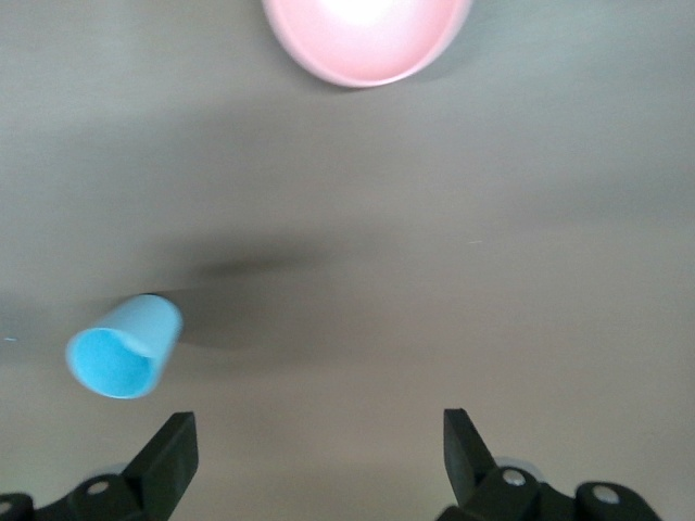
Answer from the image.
The blue cup located at (116,357), left or right of the fingertips, and how much?
left by 21.3 cm
Fingertips: closer than 50 cm to the pink bowl located at (353,42)? Reply YES or NO.
YES
How far is the blue cup located at (116,357) beyond where the jaws currently end, along the gripper axis?
23.7 cm
